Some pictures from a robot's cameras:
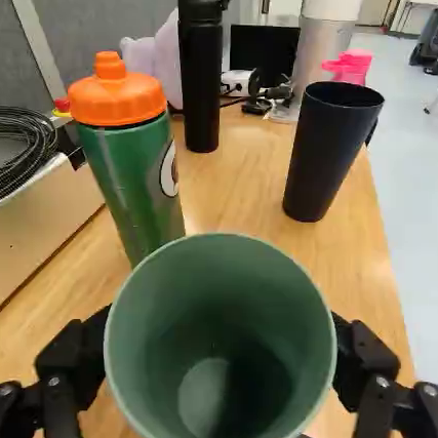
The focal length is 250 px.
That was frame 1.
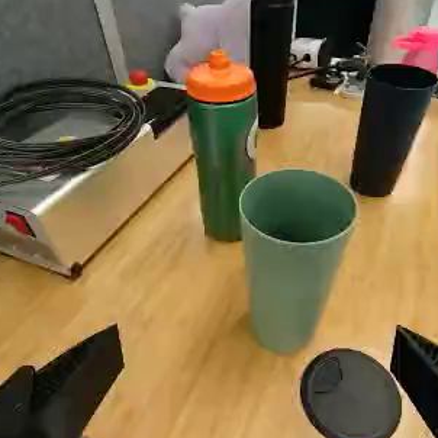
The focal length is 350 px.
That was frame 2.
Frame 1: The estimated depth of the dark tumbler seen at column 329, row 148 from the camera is 28.0 cm.
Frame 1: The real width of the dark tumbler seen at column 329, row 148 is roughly 7.5 cm.
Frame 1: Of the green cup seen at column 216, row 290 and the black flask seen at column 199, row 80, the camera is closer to the green cup.
